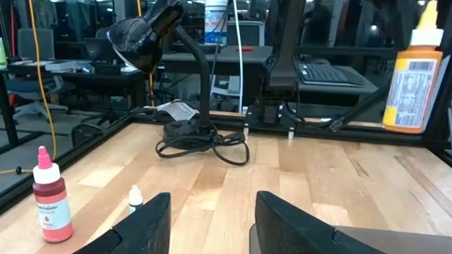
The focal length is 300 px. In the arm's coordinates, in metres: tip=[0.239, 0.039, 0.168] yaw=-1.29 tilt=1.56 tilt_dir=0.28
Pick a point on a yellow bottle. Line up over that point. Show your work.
Yellow bottle: at (420, 58)
Where the gripper would land: below the image
Error right in the image ≈ 0.212 m
Error up in the image ≈ 0.208 m
Image right, in the arm's axes = (cos(yaw), sin(yaw)) = (cos(-1.29), sin(-1.29)) = (0.277, -0.961)
Image up, in the arm's axes = (-sin(yaw), cos(yaw)) = (0.961, 0.277)
Move = error right * image right + error up * image up = 0.212 * (0.277, -0.961) + 0.208 * (0.961, 0.277) = (0.259, -0.146) m
Goal = tip + move = (0.239, 0.039) + (0.259, -0.146) = (0.498, -0.107) m
Length of the move = sqrt(0.259^2 + (-0.146)^2) = 0.297 m
Lined up already (within 0.02 m)? 0.297 >= 0.02, so no
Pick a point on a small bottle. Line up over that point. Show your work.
Small bottle: at (49, 191)
Where the gripper would land: below the image
Error right in the image ≈ -0.167 m
Error up in the image ≈ 0.206 m
Image right, in the arm's axes = (cos(yaw), sin(yaw)) = (cos(-1.29), sin(-1.29)) = (0.277, -0.961)
Image up, in the arm's axes = (-sin(yaw), cos(yaw)) = (0.961, 0.277)
Move = error right * image right + error up * image up = -0.167 * (0.277, -0.961) + 0.206 * (0.961, 0.277) = (0.152, 0.218) m
Goal = tip + move = (0.239, 0.039) + (0.152, 0.218) = (0.391, 0.257) m
Length of the move = sqrt(0.152^2 + 0.218^2) = 0.266 m
Lined up already (within 0.02 m)? 0.266 >= 0.02, so no
